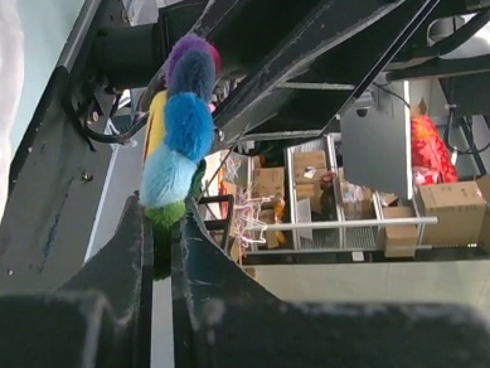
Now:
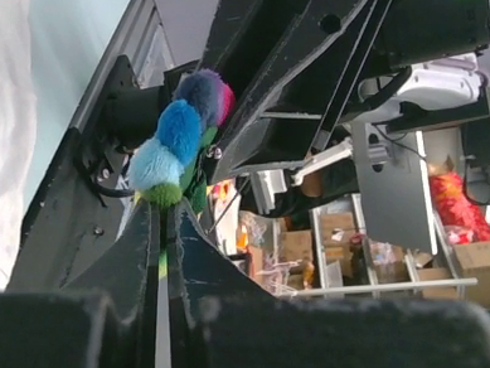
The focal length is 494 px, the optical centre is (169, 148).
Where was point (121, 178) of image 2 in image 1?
[110, 121]
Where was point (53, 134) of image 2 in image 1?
[41, 73]
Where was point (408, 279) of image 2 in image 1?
[374, 216]
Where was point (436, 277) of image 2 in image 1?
[400, 216]
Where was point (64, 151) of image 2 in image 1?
[52, 92]
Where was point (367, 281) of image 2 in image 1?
[334, 217]
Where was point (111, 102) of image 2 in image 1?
[101, 40]
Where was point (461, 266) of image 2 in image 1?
[424, 205]
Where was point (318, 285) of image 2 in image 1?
[287, 220]
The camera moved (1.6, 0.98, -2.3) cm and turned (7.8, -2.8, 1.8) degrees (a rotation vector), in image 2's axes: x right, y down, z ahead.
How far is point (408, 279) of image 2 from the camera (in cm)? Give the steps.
Match in image 1: (374, 216)
Lens distortion: small
Corrected for the turn = (374, 216) rotated by (-7.8, 2.8, -1.8) degrees = (412, 281)
Disparity in x = 412 - 408 = 4 px, too small to triangulate
Depth by eye: about 416.3 cm
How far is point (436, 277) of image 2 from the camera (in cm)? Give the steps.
Match in image 1: (400, 216)
Lens distortion: small
Corrected for the turn = (400, 216) rotated by (-7.8, 2.8, -1.8) degrees = (440, 281)
Disparity in x = 440 - 436 = 4 px, too small to triangulate
Depth by eye: about 416.4 cm
